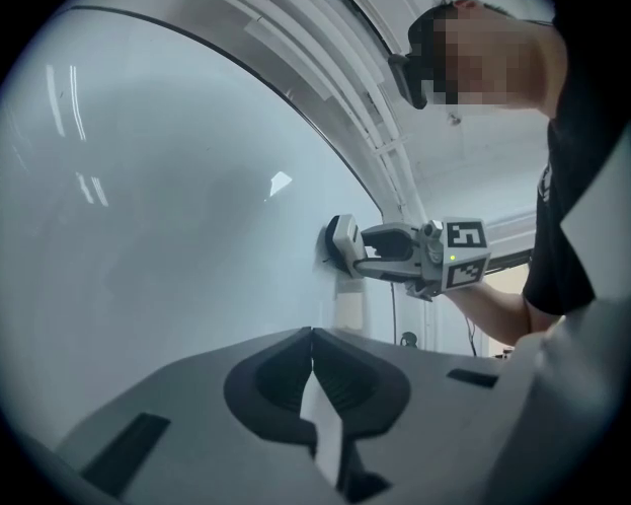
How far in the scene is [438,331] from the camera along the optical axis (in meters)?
1.370

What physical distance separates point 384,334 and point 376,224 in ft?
1.176

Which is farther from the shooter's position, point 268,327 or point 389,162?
point 389,162

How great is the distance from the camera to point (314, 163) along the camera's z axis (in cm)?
27.0

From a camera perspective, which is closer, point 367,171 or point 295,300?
point 295,300

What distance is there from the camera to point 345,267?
24.7 cm

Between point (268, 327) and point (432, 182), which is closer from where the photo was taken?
point (268, 327)

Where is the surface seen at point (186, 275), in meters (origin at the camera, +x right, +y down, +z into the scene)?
(-0.094, 0.017, 0.091)

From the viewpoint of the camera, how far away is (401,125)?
58.86 inches

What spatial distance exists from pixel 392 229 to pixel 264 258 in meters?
0.216

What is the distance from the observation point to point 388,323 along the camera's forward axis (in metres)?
0.429

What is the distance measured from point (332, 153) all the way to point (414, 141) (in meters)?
2.290

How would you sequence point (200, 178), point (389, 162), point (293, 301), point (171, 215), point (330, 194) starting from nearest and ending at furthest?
point (171, 215) < point (200, 178) < point (293, 301) < point (330, 194) < point (389, 162)

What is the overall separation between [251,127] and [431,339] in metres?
2.239

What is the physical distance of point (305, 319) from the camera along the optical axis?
171 millimetres

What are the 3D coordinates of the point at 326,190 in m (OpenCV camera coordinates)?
(0.022, -0.120, 0.281)

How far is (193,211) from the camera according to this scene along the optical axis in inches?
4.05

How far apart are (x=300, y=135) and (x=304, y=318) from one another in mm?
321

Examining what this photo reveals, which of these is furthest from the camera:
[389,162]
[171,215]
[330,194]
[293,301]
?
[389,162]

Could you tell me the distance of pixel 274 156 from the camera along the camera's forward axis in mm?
190

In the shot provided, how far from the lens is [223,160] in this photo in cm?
12.9

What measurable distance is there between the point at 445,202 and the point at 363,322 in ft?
7.905

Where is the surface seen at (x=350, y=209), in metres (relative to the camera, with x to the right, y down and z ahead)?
(0.085, -0.104, 0.355)
